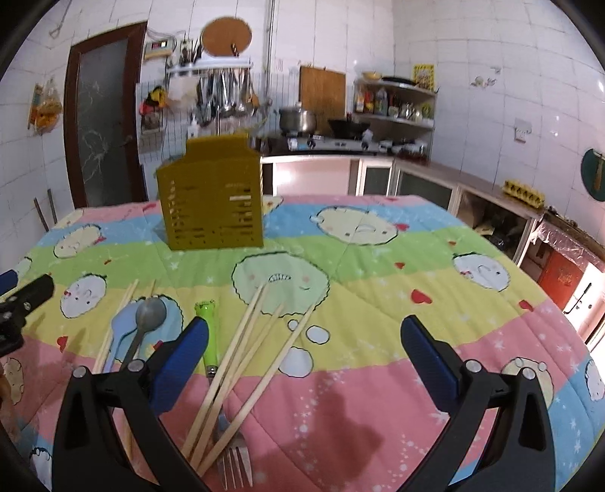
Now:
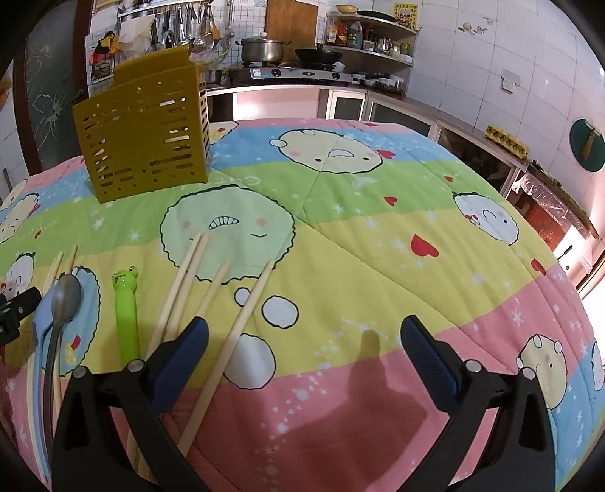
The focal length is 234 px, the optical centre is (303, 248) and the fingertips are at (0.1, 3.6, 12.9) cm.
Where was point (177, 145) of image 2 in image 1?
[241, 217]
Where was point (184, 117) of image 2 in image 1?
[248, 197]
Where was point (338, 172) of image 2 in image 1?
[362, 244]
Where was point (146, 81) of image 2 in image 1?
[219, 163]
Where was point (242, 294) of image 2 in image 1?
[293, 323]
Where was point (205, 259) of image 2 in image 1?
[267, 301]
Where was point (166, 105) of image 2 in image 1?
[234, 185]
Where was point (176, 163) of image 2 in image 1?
[239, 230]
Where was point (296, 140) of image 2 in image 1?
[330, 217]
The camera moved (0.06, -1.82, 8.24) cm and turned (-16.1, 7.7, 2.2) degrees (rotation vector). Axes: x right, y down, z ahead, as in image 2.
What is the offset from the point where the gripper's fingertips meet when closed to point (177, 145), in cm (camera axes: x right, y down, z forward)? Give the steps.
In image 1: (241, 217)
Lens distortion: too large to triangulate
Estimated depth ~ 19.8 cm
Right of the camera ~ -13.0 cm
Down from the camera ~ -10.6 cm
From the fingertips = (right, down, depth) - fingertips = (-13.0, -10.6, 19.8) - (0.1, 3.6, 12.9) = (-13.1, -14.2, 6.9) cm
Between the fingers? no
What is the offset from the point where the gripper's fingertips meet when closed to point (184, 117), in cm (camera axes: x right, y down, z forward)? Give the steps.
In image 1: (248, 197)
Lens distortion: too large to triangulate
Estimated depth ~ 18.0 cm
Right of the camera ~ -11.7 cm
Down from the camera ~ -12.9 cm
From the fingertips = (right, down, depth) - fingertips = (-11.7, -12.9, 18.0) - (0.1, 3.6, 12.9) = (-11.8, -16.5, 5.1) cm
Between the fingers? no
